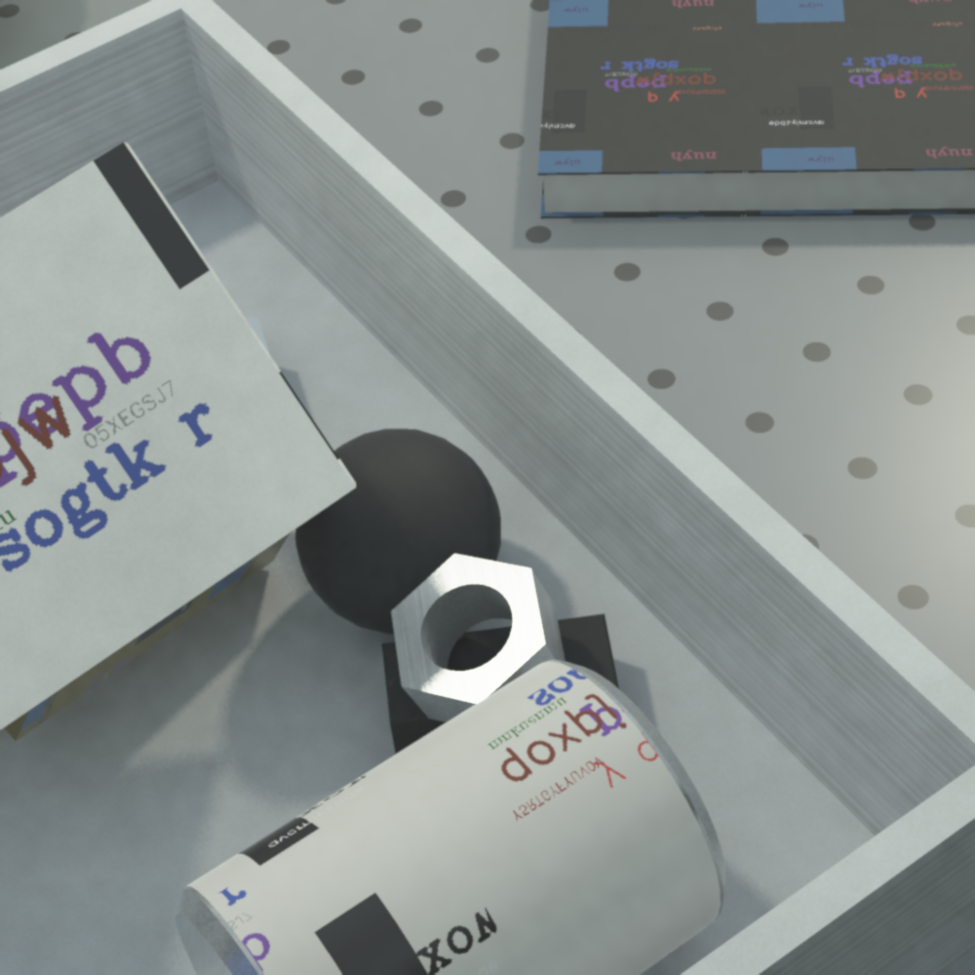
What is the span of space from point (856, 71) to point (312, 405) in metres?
0.222

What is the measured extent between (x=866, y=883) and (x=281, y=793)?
17.5cm

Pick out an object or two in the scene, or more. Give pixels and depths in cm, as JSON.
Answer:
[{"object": "nut", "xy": [457, 609], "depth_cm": 54.6}]

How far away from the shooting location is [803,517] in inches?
24.02

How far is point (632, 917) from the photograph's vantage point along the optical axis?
0.468 metres

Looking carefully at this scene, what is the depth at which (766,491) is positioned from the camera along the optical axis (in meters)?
0.617

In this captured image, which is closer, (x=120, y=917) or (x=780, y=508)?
(x=120, y=917)

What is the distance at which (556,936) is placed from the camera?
459mm

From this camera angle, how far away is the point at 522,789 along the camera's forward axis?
46.5 cm

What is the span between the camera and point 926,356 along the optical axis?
64.9cm

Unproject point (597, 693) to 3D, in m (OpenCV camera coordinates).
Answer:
(0.025, 0.047, 0.481)

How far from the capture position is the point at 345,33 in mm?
776

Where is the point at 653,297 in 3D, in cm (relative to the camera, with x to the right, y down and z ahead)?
(5.4, -6.1, 67.4)

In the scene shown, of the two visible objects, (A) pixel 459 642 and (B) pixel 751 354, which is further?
(B) pixel 751 354

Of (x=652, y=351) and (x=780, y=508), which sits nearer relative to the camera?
(x=780, y=508)

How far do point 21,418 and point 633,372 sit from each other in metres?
0.228

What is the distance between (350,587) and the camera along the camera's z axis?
0.555m

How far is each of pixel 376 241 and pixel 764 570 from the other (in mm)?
177
